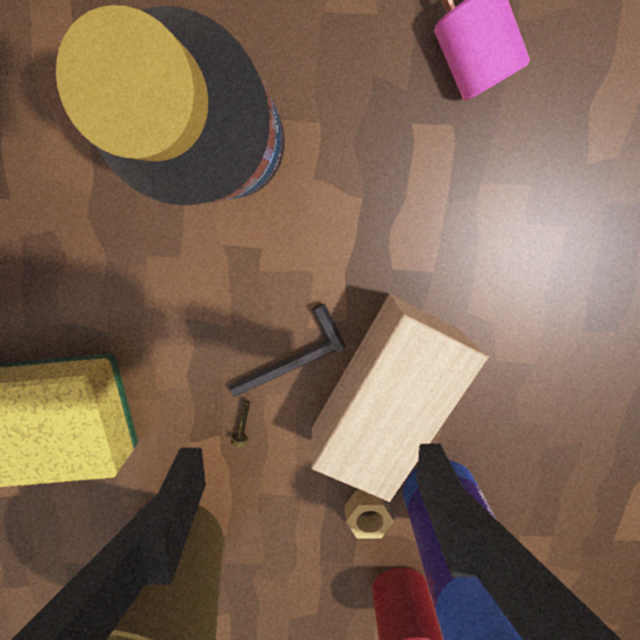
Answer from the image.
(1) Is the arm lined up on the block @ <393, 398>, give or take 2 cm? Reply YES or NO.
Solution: NO
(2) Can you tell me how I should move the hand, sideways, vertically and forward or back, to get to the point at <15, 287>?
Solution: 15.7 cm to the left / 4.4 cm up / 9.5 cm forward
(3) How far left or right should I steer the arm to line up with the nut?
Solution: 3.8 cm to the right
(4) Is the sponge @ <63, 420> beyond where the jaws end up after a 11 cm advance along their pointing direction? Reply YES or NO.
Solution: NO
